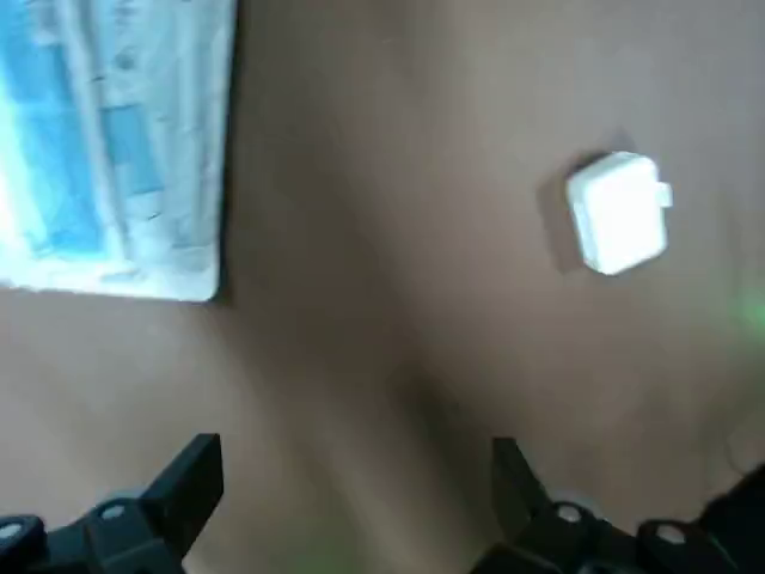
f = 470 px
How far off is the box at column 618, row 214 from the fingertips in each gripper direction?
Options: right 22.6 centimetres; down 8.9 centimetres; forward 30.1 centimetres | left 22.6 centimetres; up 8.9 centimetres; forward 30.1 centimetres | left 22.6 centimetres; down 8.9 centimetres; forward 30.1 centimetres | right 22.6 centimetres; up 8.9 centimetres; forward 30.1 centimetres
-> right 22.6 centimetres; up 8.9 centimetres; forward 30.1 centimetres
